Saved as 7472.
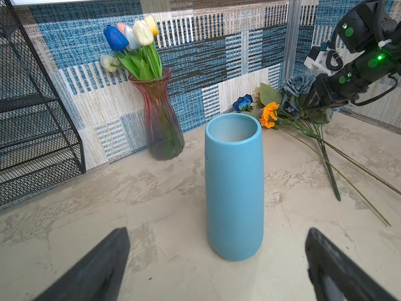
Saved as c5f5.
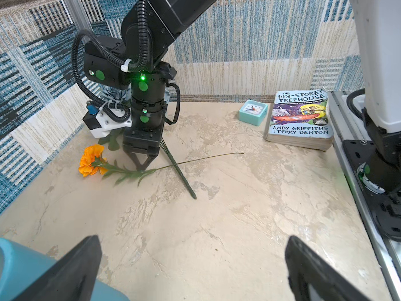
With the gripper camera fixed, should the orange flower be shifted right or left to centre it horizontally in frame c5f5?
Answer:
Right.
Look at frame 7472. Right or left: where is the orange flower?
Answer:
Right.
